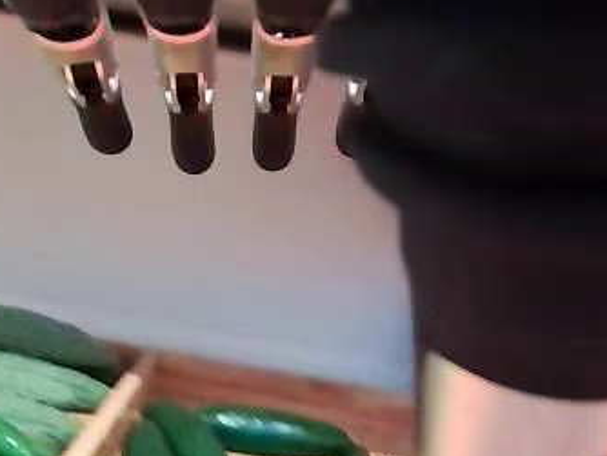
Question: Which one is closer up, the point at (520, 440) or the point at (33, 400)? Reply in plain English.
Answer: The point at (520, 440) is nearer.

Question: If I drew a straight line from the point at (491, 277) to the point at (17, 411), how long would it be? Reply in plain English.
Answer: I'd say 41.9 cm.

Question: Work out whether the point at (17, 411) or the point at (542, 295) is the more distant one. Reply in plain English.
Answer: Farther: the point at (17, 411)

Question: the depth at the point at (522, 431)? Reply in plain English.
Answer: Around 7.4 cm.

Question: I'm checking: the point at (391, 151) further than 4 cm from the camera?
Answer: yes

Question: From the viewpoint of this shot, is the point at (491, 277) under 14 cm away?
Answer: yes

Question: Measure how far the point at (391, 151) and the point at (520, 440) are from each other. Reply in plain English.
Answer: It comes to 4.3 cm.

